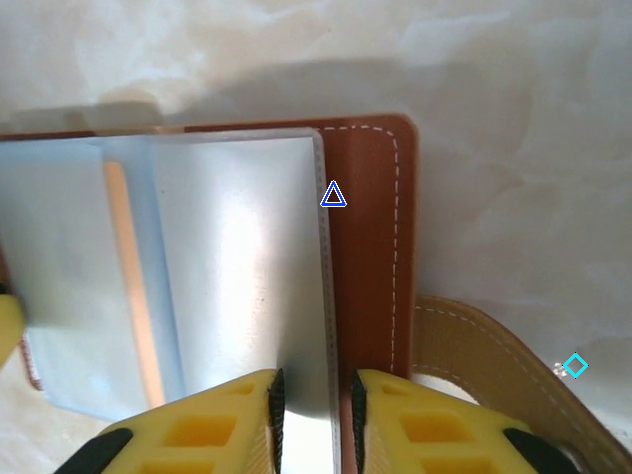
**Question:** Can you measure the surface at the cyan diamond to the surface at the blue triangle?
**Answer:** ~7.1 cm

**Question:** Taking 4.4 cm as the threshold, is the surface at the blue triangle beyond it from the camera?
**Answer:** yes

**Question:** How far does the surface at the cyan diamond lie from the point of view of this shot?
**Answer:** ~9.2 cm

